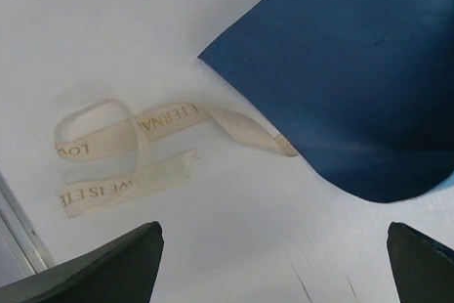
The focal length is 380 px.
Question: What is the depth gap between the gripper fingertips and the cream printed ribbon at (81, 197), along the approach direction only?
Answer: approx. 11.4 centimetres

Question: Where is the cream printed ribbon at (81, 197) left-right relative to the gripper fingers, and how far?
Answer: left by 16.4 centimetres

